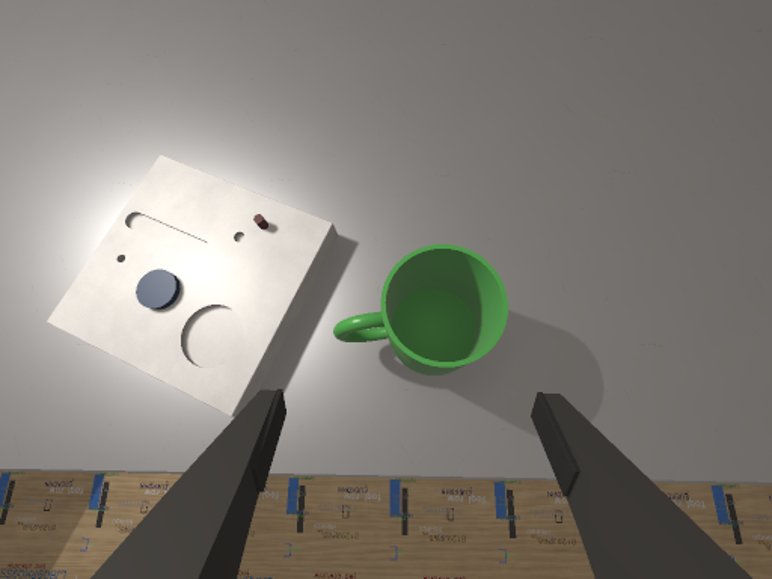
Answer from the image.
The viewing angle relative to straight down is 16 degrees.
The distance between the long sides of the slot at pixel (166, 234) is 1.6 centimeters.
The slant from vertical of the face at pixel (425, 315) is 90 degrees.
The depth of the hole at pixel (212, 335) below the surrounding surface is 0.5 centimeters.
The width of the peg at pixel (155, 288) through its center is 3.3 centimeters.
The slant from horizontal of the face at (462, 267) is 90 degrees.
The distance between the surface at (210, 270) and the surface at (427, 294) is 18.3 centimeters.
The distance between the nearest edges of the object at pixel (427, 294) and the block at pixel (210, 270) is 5.1 centimeters.
